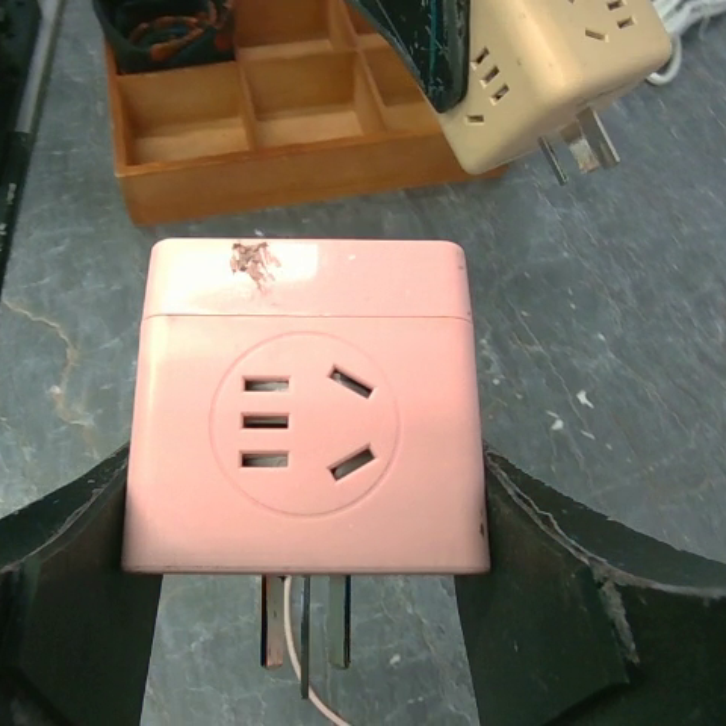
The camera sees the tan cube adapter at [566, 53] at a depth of 18.2 centimetres.
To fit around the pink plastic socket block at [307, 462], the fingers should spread 5.7 centimetres.
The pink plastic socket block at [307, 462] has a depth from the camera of 10.5 centimetres.
